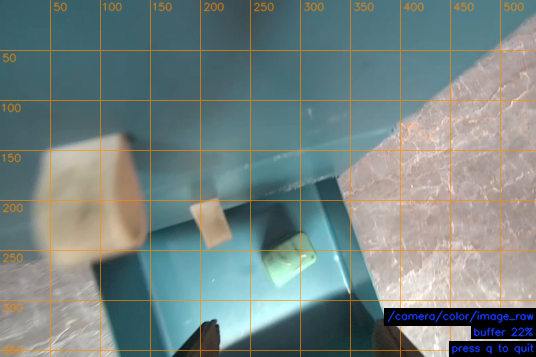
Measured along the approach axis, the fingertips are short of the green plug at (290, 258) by 0.08 meters.
